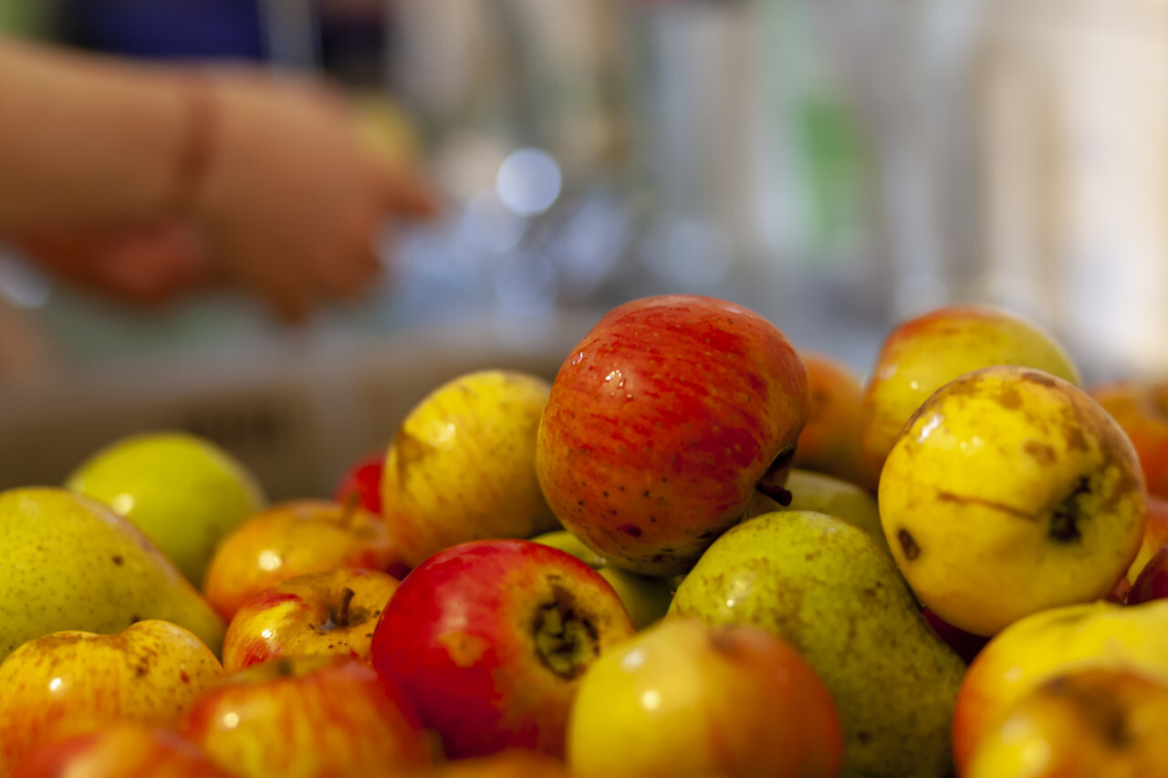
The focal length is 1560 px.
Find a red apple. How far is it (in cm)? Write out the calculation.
Position in the image: (668, 428)
Endpoints: (577, 535), (762, 318)
Span in the image = √((762 - 577)² + (535 - 318)²) = 285 px
True span ≈ 7.0 cm
Distance = focal length · true span / span in the image = 1560 · 7.0 / 285 = 38.3 cm
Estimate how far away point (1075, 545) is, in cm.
35.2
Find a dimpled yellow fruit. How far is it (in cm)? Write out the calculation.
Position in the image: (1012, 499)
Endpoints: (892, 548), (1131, 448)
Span in the image = √((1131 - 892)² + (548 - 448)²) = 259 px
True span ≈ 5.9 cm
Distance = focal length · true span / span in the image = 1560 · 5.9 / 259 = 35.5 cm
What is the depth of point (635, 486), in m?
0.379
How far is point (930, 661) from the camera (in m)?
0.368
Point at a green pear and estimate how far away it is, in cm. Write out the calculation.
Position in the image: (173, 493)
Endpoints: (87, 461), (243, 519)
Span in the image = √((243 - 87)² + (519 - 461)²) = 166 px
True span ≈ 5.3 cm
Distance = focal length · true span / span in the image = 1560 · 5.3 / 166 = 49.8 cm
